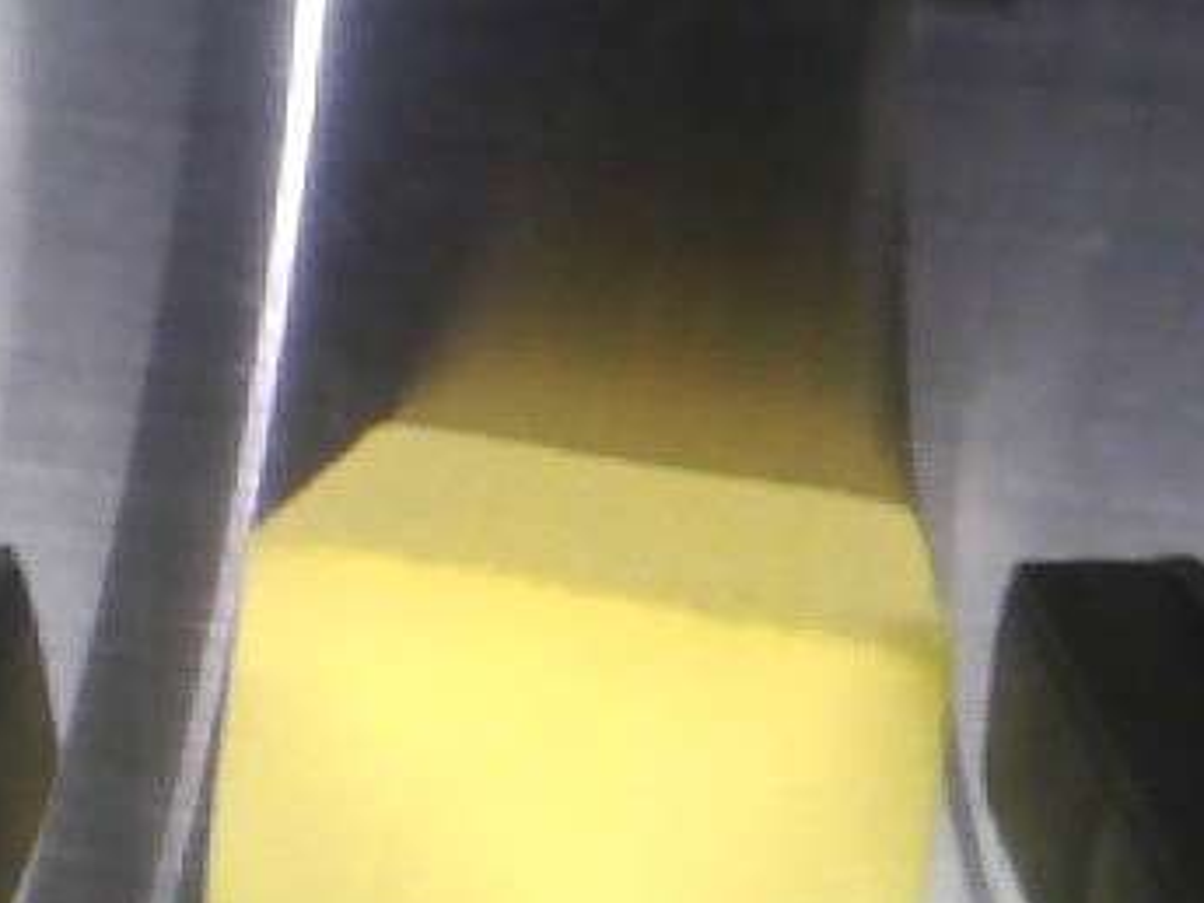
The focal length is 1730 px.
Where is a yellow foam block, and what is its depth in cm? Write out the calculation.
Location: (575, 799)
Edge pixels: (223, 761), (929, 836)
Size in pixels = √((929 - 223)² + (836 - 761)²) = 710 px
Real size ≈ 4.9 cm
Depth = focal length · real size / size in pixels = 1730 · 4.9 / 710 = 11.9 cm
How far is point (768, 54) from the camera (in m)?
0.174
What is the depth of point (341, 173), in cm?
18.3
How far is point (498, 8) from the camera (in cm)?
18.0
